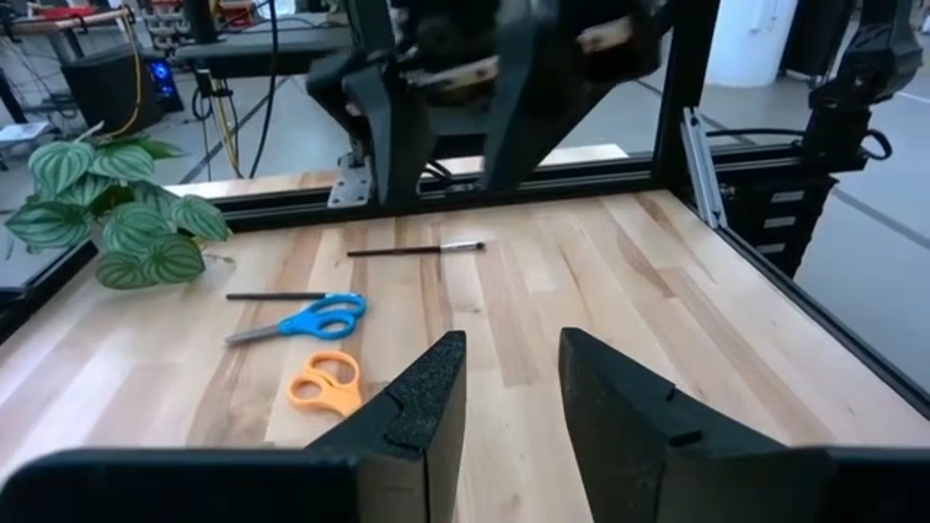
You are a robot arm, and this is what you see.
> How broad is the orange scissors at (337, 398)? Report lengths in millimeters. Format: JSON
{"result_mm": 56}
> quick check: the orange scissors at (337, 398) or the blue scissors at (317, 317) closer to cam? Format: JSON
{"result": "orange scissors"}
